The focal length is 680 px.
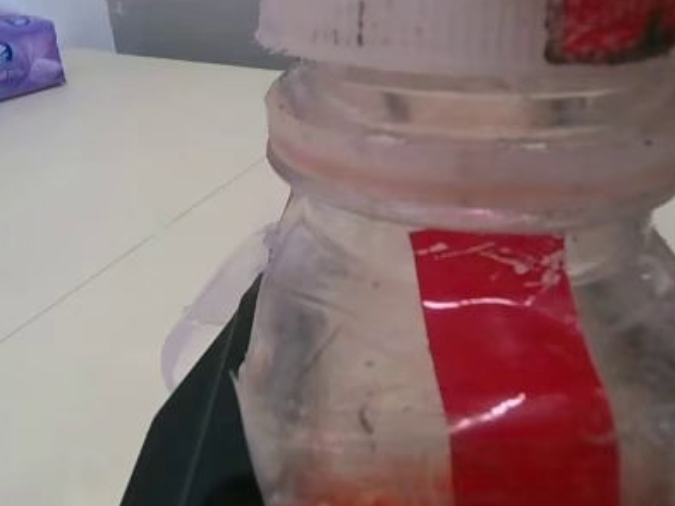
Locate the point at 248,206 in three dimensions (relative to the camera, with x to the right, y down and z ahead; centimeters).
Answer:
(-5.3, -2.8, 41.3)

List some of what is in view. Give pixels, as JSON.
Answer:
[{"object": "wine glass", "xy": [205, 311]}]

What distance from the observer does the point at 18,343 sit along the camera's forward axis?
30.6cm

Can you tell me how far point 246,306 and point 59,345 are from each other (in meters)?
0.256

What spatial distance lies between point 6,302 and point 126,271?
0.056 m

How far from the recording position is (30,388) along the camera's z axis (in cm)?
28.1

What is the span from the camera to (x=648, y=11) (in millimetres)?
60

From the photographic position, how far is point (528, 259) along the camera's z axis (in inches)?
2.46

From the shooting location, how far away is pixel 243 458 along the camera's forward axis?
63 millimetres

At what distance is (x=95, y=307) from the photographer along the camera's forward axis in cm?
32.8

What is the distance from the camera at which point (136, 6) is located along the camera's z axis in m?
0.831

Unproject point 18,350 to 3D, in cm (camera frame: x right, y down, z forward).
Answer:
(-13.6, 4.2, 30.3)

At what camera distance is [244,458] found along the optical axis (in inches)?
2.48
